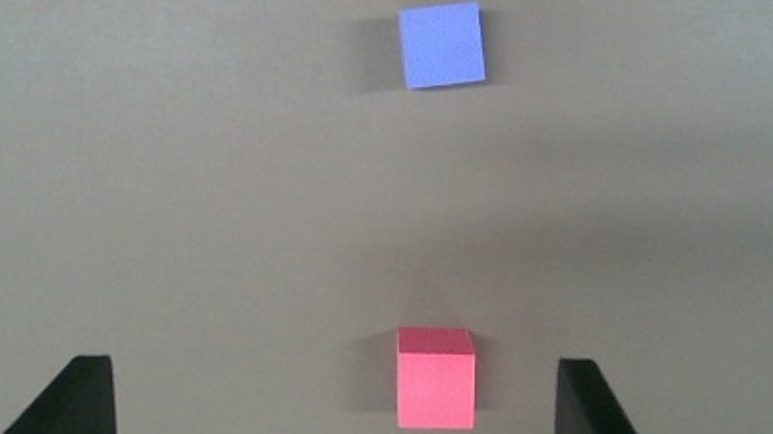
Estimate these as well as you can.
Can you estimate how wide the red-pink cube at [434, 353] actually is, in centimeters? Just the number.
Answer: 6.0
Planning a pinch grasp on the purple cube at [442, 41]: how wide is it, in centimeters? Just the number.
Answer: 6.0
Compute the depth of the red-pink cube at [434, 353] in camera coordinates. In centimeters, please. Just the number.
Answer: 60.0
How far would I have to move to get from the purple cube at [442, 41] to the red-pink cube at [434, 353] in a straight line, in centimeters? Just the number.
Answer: 24.8
